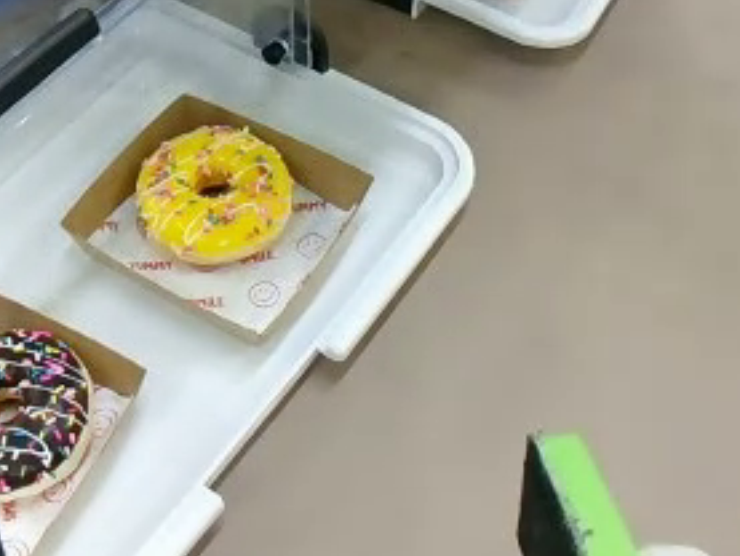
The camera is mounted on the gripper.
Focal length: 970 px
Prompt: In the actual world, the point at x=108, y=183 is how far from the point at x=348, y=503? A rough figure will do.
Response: The actual distance between the point at x=108, y=183 and the point at x=348, y=503 is close to 236 mm.

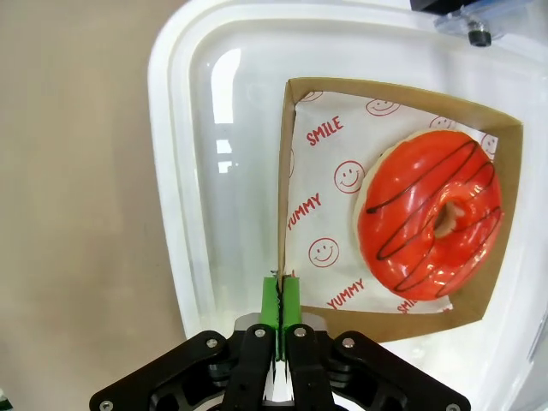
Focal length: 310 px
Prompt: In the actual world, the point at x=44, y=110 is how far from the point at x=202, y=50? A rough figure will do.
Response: The actual distance between the point at x=44, y=110 and the point at x=202, y=50 is close to 109 mm.

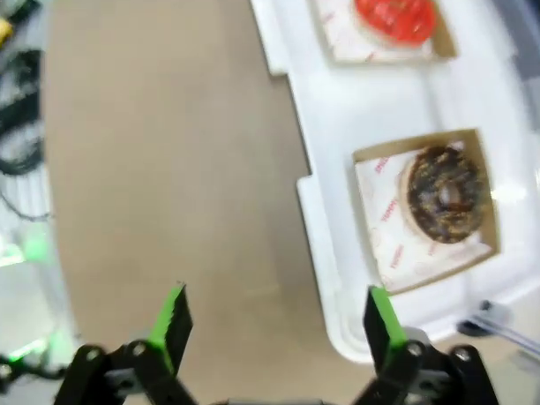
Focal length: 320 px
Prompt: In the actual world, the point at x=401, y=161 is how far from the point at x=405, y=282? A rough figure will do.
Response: The actual distance between the point at x=401, y=161 and the point at x=405, y=282 is close to 116 mm.

